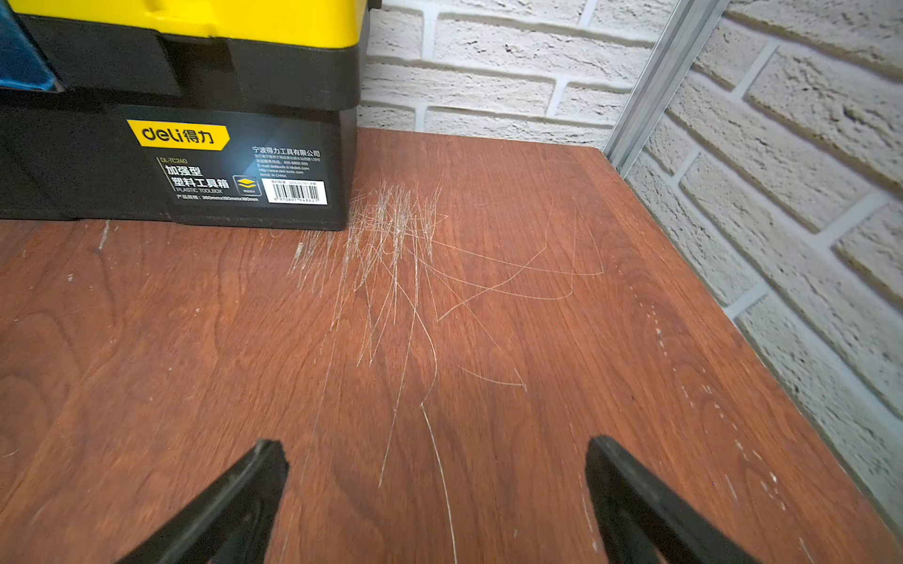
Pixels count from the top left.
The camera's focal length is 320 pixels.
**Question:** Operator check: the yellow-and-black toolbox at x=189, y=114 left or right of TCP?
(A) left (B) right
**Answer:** (A) left

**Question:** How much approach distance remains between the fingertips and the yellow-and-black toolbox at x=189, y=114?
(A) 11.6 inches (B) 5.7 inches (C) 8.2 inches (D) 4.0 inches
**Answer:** (B) 5.7 inches

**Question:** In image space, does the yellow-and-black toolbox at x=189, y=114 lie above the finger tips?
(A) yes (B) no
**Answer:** (A) yes

